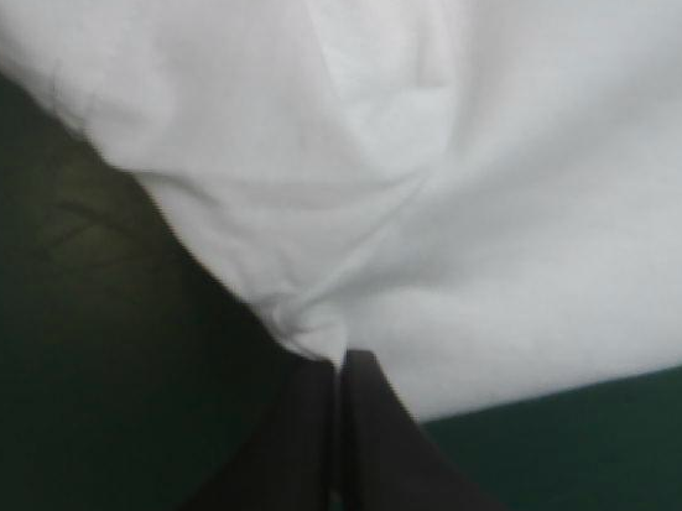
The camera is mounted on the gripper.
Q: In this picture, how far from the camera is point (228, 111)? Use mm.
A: 124
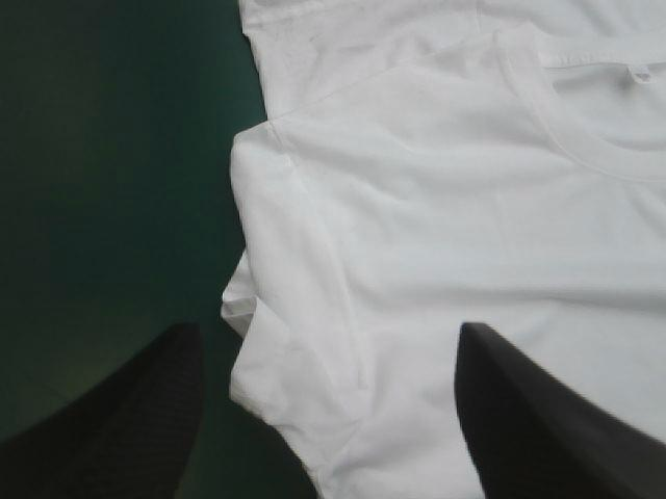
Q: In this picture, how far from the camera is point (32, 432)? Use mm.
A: 74
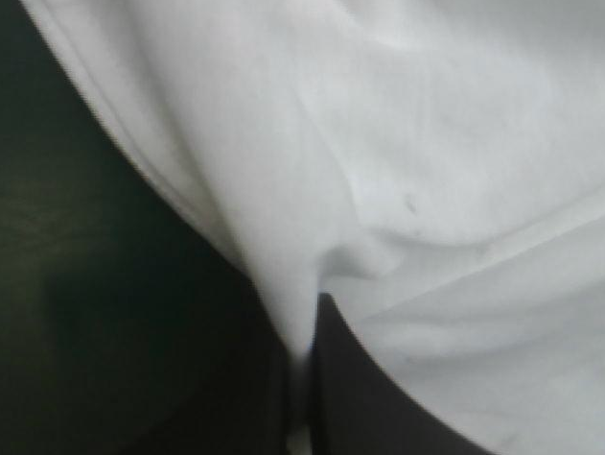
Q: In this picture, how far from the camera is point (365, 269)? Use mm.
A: 127
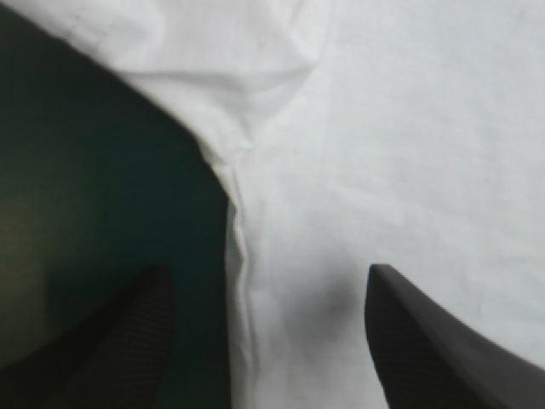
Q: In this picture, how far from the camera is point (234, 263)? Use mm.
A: 124
